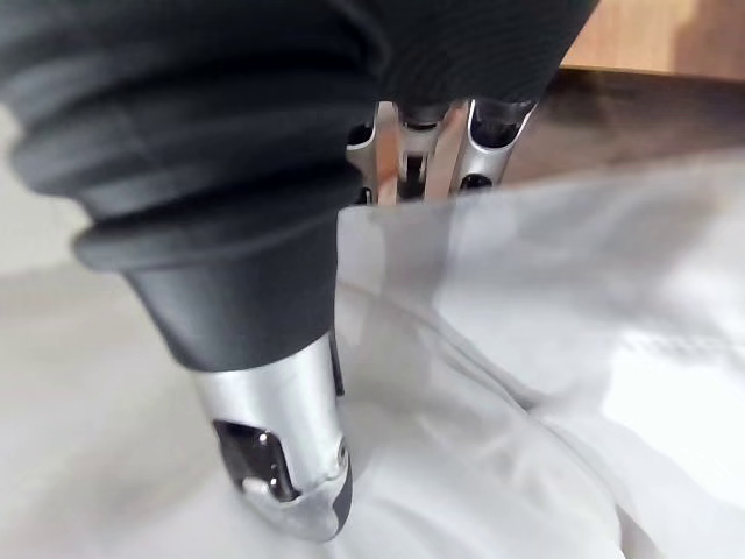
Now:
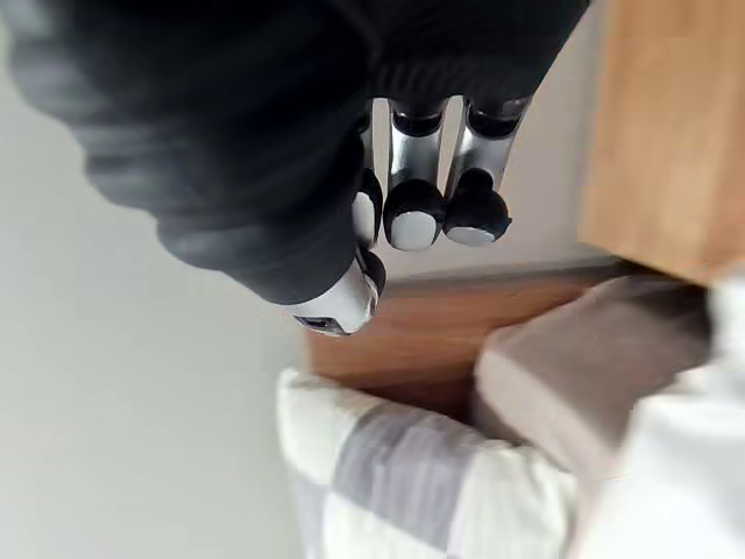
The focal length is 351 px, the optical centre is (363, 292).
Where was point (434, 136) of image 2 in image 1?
on the gripper
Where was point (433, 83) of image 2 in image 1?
on the gripper
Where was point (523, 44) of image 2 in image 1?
on the gripper
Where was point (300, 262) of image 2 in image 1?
on the gripper
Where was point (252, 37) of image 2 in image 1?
on the gripper
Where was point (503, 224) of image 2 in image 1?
moved
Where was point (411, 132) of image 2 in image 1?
on the gripper
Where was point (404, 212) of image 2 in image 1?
moved
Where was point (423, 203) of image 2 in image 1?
moved
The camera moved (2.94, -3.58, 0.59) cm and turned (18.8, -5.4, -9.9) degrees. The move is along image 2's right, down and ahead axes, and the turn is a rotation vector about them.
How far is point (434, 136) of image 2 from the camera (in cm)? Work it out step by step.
Same point in image 1: it moves with the camera, so can't triangulate
Depth by eye ≈ 12.7 cm
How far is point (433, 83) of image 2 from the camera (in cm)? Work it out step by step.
Same point in image 1: it moves with the camera, so can't triangulate
Depth by eye ≈ 8.0 cm
